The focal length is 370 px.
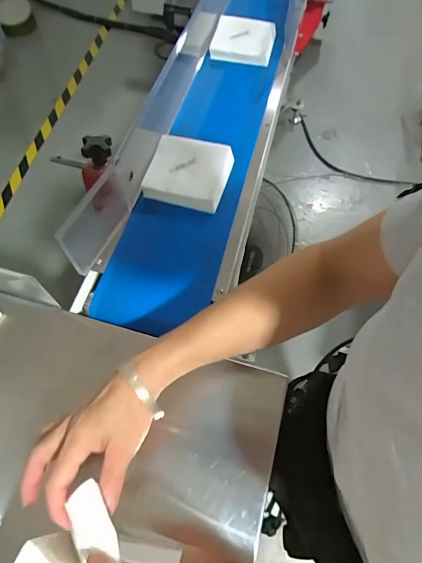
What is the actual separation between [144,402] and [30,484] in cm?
12.2

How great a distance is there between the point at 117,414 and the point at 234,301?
0.15 meters

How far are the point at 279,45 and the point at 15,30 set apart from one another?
79.15 inches

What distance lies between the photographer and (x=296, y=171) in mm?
1763

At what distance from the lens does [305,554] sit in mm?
414

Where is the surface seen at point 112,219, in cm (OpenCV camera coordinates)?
(-14.0, -9.0, 52.5)

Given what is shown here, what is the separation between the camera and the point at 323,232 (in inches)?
62.29

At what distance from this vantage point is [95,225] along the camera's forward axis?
1.612 ft

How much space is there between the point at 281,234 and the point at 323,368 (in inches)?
25.18

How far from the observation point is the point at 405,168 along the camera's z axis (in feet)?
5.39

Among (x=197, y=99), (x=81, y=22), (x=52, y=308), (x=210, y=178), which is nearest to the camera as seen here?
(x=52, y=308)

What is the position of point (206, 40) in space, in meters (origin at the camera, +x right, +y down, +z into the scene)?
(-0.009, -0.475, 0.709)

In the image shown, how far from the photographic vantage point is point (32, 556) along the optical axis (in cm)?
28.5

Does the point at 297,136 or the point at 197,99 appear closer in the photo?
the point at 197,99

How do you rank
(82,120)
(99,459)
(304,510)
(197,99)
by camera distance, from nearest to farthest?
1. (99,459)
2. (304,510)
3. (197,99)
4. (82,120)

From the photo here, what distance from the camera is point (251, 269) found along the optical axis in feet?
3.63

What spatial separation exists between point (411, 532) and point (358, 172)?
168.2cm

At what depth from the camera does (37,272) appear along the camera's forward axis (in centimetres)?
157.3

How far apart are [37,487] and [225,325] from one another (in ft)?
0.72

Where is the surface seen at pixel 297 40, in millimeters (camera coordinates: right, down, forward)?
(186, -519, 775)

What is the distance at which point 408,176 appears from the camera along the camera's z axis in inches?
64.61

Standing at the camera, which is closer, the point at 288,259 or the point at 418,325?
the point at 418,325

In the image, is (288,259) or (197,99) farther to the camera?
(197,99)
